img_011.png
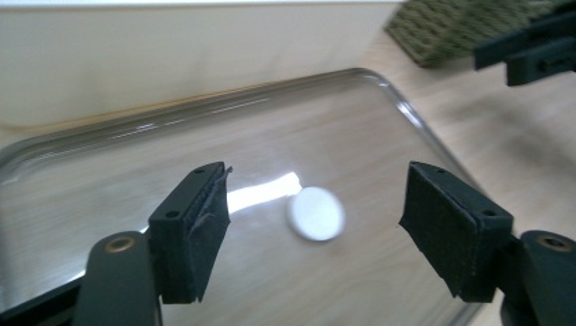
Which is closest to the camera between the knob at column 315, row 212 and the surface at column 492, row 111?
the knob at column 315, row 212

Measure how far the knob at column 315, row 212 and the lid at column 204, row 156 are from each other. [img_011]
about 7.8 centimeters

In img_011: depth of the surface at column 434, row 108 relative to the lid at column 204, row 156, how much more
about 11.8 centimeters

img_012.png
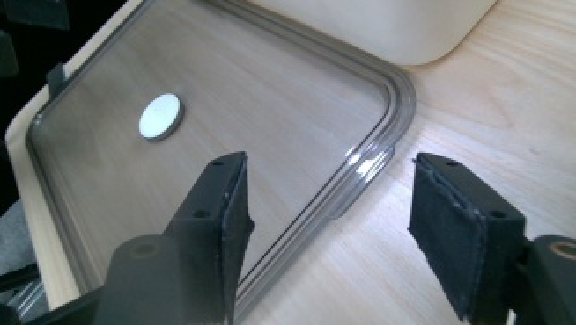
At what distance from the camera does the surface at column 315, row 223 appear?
about 18.0 centimeters

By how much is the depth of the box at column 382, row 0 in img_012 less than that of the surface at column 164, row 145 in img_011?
2.5 centimeters

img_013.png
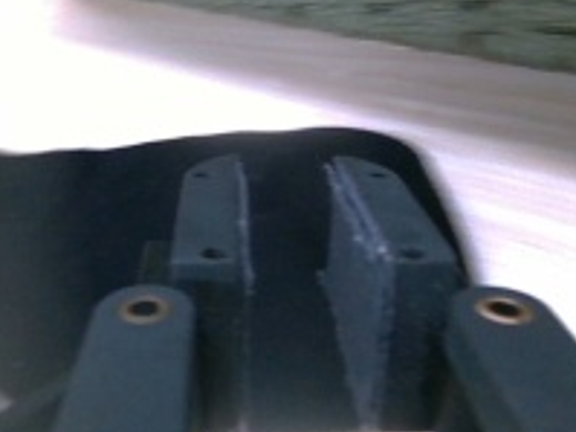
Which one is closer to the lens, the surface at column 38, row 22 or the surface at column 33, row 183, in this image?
the surface at column 33, row 183

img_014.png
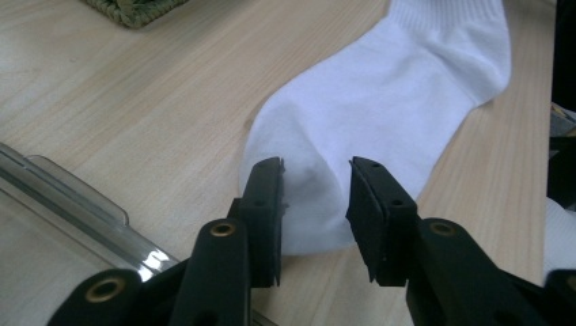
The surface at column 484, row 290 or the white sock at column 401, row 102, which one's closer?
the surface at column 484, row 290

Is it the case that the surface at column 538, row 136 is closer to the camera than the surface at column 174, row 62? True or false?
false

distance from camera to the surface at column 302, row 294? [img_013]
about 13.9 centimeters

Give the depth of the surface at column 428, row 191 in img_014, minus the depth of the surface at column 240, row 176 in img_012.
4.8 centimeters

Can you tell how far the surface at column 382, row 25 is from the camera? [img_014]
about 19.5 centimeters

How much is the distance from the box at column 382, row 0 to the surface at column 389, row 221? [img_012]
about 9.3 centimeters

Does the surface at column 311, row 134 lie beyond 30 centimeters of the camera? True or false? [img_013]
false

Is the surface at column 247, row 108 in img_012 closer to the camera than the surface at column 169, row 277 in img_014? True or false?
false

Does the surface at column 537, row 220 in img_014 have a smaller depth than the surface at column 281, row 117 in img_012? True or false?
true

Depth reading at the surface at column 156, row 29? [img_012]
about 33.3 centimeters

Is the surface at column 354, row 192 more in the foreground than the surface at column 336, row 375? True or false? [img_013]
true

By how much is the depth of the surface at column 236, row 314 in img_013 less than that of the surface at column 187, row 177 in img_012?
15.9 centimeters

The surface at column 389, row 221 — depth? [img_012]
about 16.5 centimeters

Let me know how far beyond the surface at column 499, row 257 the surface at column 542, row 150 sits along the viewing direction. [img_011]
about 26.4 centimeters

